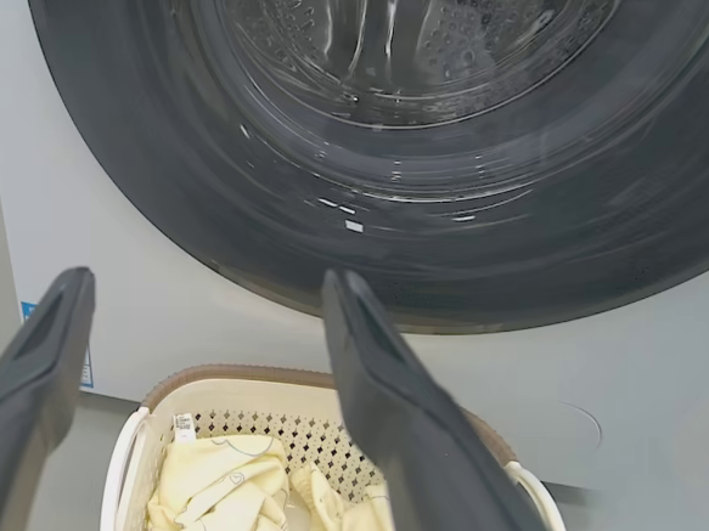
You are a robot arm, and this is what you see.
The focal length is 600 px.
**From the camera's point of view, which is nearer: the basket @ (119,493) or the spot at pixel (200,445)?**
Should be the basket @ (119,493).

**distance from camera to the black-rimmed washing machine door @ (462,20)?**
Looks like 0.407 meters.

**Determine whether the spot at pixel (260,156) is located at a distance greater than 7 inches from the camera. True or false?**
true

